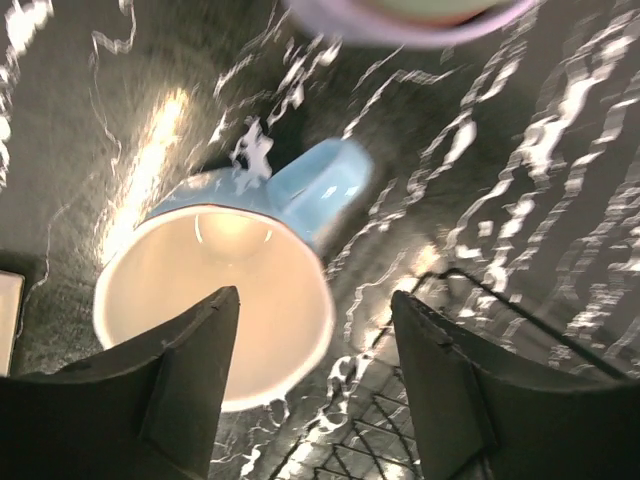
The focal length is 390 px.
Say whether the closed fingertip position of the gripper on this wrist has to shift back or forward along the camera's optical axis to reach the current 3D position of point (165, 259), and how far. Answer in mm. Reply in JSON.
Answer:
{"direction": "forward", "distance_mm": 37}

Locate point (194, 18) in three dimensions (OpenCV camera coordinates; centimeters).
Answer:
(-6.5, -11.5, 19.7)

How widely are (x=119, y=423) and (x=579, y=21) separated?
0.29 meters

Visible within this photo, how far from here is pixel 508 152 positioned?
0.25 m

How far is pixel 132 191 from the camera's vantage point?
224mm

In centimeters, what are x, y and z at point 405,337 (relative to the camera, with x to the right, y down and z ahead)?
(2.8, 3.1, 12.9)

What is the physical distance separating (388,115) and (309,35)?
63mm

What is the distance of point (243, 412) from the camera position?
29.7cm

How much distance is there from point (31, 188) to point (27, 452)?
0.715ft

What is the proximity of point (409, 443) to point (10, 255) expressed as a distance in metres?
0.33

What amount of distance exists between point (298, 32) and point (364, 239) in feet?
0.42

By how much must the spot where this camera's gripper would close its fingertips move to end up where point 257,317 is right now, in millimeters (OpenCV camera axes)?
(-29, 16, 38)

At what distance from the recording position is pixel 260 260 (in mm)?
229

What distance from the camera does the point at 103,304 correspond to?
13.2cm

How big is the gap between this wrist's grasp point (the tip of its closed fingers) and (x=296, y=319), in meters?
0.02

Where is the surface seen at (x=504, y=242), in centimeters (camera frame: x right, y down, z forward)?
(13.0, -0.1, 27.6)

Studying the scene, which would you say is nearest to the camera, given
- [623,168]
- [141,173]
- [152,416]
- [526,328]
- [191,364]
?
[152,416]

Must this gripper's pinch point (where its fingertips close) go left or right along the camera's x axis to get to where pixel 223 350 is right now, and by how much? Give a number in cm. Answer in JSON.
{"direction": "left", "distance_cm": 3.0}

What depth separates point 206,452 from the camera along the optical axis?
0.356 feet

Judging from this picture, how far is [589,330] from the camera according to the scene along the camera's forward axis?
0.32 metres

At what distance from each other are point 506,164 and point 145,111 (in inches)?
8.74

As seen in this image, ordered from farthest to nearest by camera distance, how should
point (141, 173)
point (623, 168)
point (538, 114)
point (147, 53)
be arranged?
point (623, 168)
point (538, 114)
point (141, 173)
point (147, 53)

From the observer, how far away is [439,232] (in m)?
0.27

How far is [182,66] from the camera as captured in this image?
0.20 m

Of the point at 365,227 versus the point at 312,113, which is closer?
the point at 312,113

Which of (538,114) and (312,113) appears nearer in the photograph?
(312,113)
